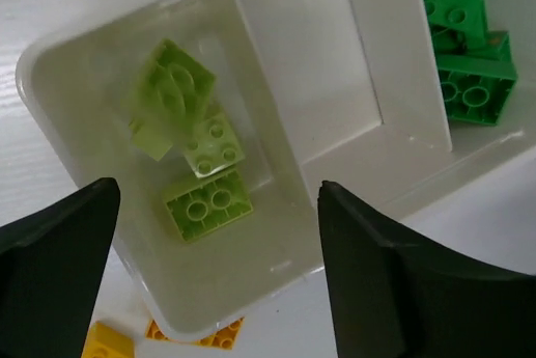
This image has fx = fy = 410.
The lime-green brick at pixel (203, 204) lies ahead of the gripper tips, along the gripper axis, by 4.4 cm.
